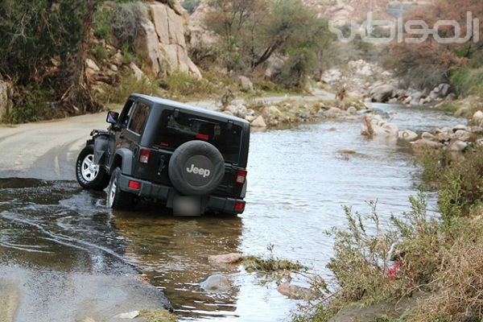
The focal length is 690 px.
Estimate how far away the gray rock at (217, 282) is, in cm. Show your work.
Edge pixels: (199, 284), (231, 284)
Real size ≈ 32.5 cm
Size in the image = 231 - 199 = 32 px
Distance from the camera = focal length · real size / size in the image = 690 · 32.5 / 32 = 700.8 cm
